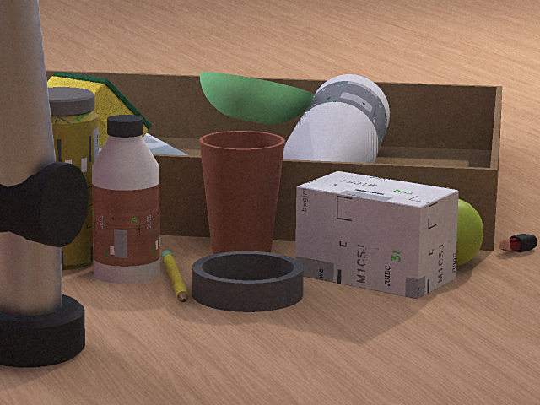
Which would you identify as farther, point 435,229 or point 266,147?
point 266,147

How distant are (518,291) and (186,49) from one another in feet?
4.010

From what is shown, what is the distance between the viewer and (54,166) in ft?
4.103

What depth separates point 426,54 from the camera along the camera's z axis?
8.450 feet

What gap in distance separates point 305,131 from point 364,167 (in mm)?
130

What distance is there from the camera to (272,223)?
5.086ft

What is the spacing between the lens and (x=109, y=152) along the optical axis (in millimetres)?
1457

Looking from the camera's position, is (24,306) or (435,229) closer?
(24,306)

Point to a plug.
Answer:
(519, 243)

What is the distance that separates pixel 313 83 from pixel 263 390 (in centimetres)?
78.0

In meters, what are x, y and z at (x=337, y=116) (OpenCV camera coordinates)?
(0.065, -0.083, 1.701)

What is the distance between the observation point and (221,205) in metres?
1.531

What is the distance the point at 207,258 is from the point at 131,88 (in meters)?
0.572

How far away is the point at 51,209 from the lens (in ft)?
4.096

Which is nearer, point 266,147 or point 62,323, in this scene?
point 62,323

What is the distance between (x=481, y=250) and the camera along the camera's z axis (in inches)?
62.17

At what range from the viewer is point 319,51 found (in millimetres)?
2595

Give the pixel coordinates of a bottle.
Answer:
(126, 205)

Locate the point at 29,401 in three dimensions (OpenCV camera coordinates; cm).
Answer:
(-16.5, 13.7, 120.8)
